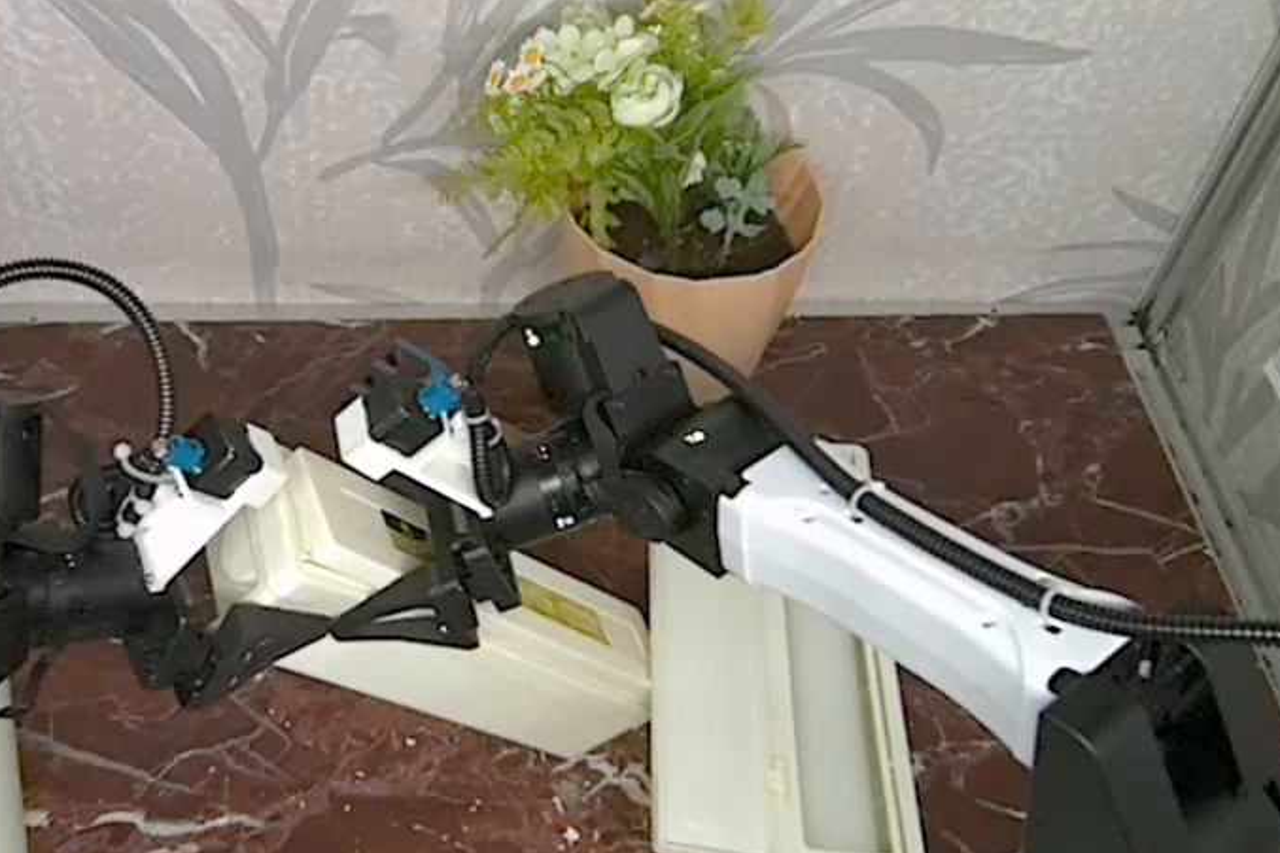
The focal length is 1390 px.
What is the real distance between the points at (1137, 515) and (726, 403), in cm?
58.3
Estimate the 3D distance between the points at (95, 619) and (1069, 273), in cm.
95.2
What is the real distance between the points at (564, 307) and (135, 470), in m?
0.225
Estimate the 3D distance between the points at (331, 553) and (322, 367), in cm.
50.4
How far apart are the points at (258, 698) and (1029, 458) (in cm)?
65.3
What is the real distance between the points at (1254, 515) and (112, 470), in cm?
96.5
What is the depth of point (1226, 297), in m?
1.181
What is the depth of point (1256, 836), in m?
0.533
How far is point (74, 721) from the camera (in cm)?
98.0
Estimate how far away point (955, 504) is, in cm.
110.4
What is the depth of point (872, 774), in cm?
88.5
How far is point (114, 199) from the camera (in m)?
1.181
